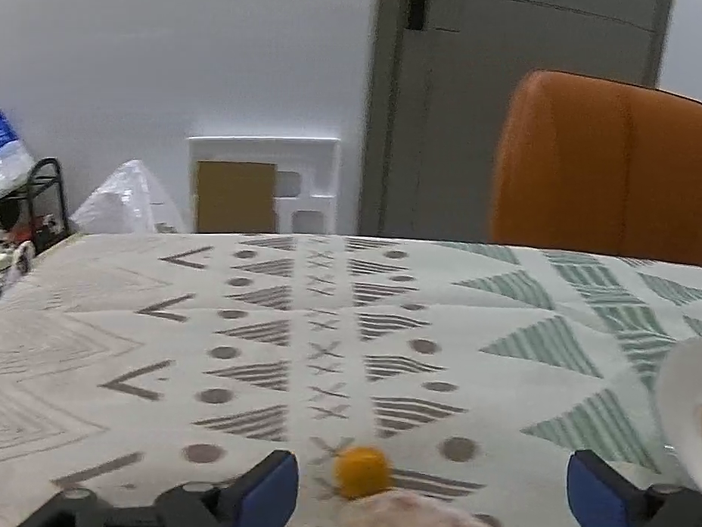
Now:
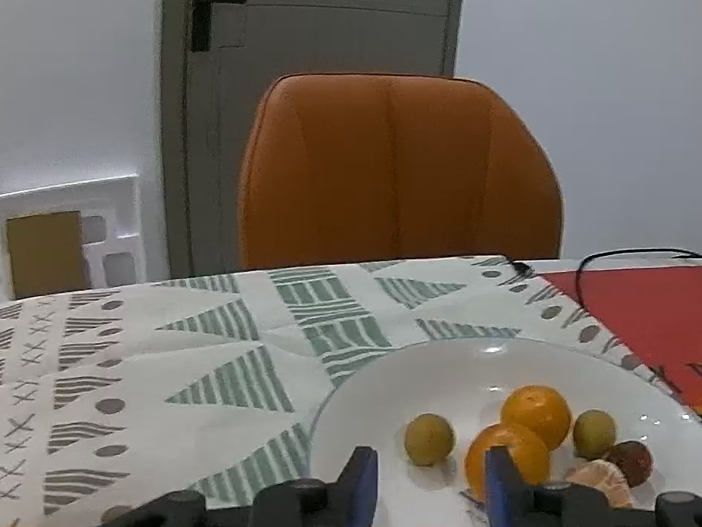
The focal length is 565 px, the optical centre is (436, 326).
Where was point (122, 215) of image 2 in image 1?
[320, 175]
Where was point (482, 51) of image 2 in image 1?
[687, 71]
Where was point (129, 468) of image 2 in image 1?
[466, 405]
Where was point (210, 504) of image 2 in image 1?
[549, 446]
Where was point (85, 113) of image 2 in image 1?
[293, 72]
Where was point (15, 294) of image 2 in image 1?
[197, 234]
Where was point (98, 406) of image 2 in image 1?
[411, 344]
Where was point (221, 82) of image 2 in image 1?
[433, 63]
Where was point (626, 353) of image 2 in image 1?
out of view
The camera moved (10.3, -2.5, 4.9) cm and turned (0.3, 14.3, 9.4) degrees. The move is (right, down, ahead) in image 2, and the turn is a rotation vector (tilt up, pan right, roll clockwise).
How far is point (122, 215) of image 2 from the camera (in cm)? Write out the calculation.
In image 1: (320, 175)
Lens distortion: too large to triangulate
Depth by eye ≈ 142.4 cm
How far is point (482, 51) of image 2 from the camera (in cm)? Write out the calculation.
In image 1: (687, 71)
Lens distortion: too large to triangulate
Depth by eye ≈ 150.4 cm
